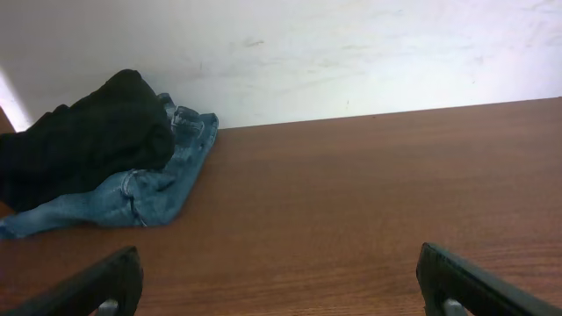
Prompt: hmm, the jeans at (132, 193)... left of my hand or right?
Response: I'm going with left.

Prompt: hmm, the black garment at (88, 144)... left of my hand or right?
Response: I'm going with left.

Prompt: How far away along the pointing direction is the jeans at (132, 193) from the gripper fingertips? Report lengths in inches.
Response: Something like 8 in.

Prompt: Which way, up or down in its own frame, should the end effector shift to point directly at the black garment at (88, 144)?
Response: It's down in the gripper's frame.

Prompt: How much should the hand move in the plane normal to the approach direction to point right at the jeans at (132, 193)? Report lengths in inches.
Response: You'd move 7 in left and 4 in down.

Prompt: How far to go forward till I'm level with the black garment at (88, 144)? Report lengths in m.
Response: I'd say 0.28 m.

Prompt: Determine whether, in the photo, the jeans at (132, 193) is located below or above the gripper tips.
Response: The jeans at (132, 193) appears above the gripper tips in the photo.

